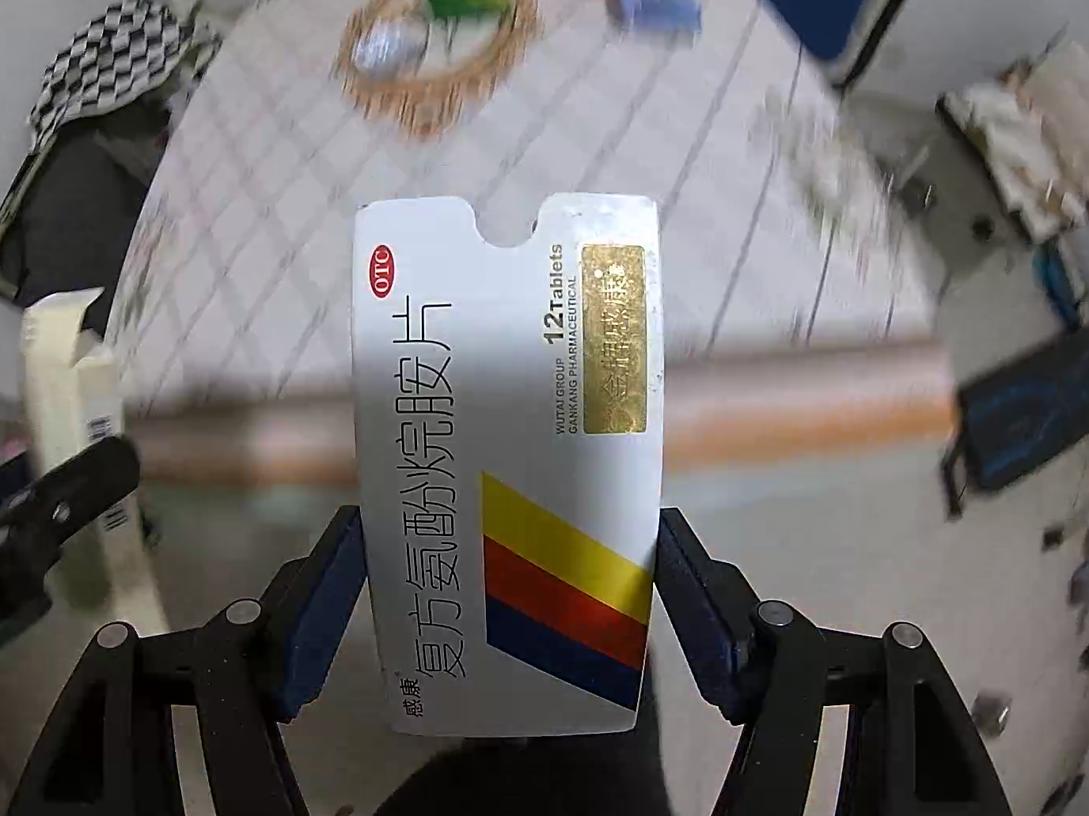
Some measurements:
Question: the white box, width
Reply in plain English.
Answer: Around 2.7 inches across.

Question: What distance separates the white box from the camera? Reply in plain English.
Answer: Around 4.1 inches.

